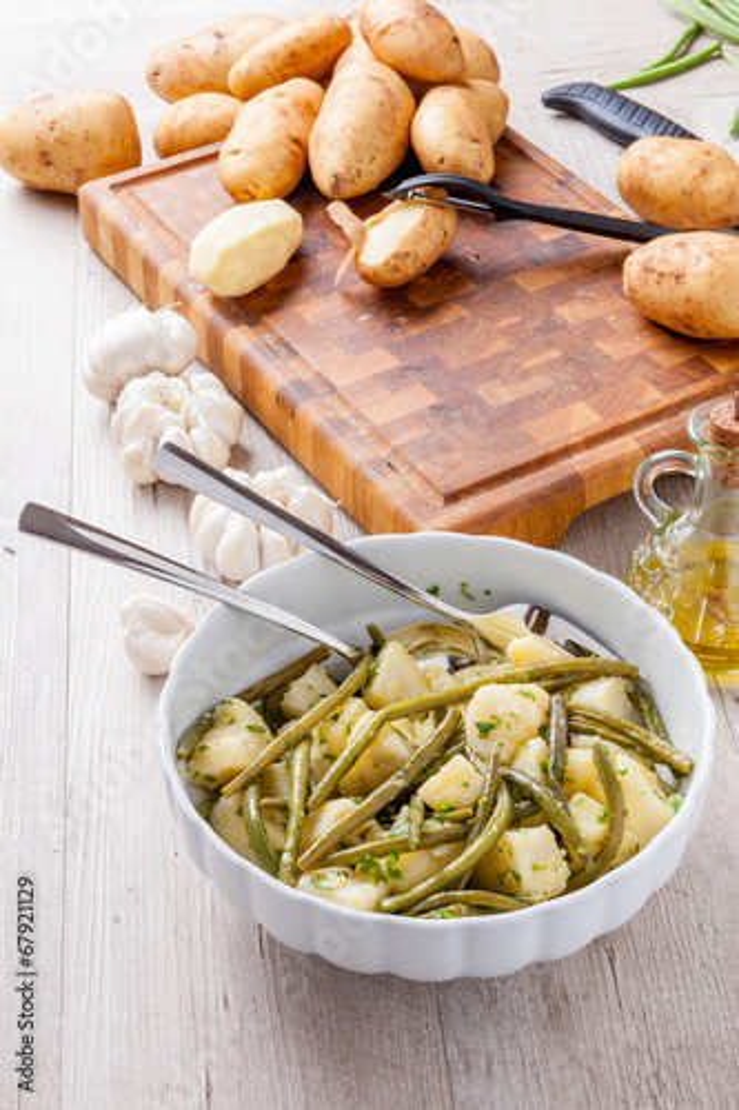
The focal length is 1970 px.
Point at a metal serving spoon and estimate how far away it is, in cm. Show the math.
Position in the image: (318, 542)
Edges: (158, 453), (504, 644)
Size in the image = sqrt((504 - 158)^2 + (644 - 453)^2) = 395 px
True size: about 17.7 cm
Depth = focal length * true size / size in the image = 1970 * 17.7 / 395 = 88.3 cm
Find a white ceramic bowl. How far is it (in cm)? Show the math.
Position in the image: (347, 613)
Edges: (165, 738), (711, 751)
Size in the image = sqrt((711 - 165)^2 + (751 - 738)^2) = 546 px
True size: about 23.6 cm
Depth = focal length * true size / size in the image = 1970 * 23.6 / 546 = 85.2 cm
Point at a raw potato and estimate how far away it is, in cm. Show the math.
Position in the image: (205, 56)
Edges: (152, 87), (276, 18)
Size in the image = sqrt((276 - 152)^2 + (87 - 18)^2) = 142 px
True size: about 9.2 cm
Depth = focal length * true size / size in the image = 1970 * 9.2 / 142 = 127.6 cm
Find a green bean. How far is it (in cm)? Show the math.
Position in the image: (453, 700)
Edges: (311, 798), (631, 664)
Size in the image = sqrt((631 - 311)^2 + (798 - 664)^2) = 347 px
True size: about 14.5 cm
Depth = focal length * true size / size in the image = 1970 * 14.5 / 347 = 82.3 cm
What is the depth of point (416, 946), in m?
0.761
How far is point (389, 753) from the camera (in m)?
0.830
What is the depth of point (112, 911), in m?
0.852
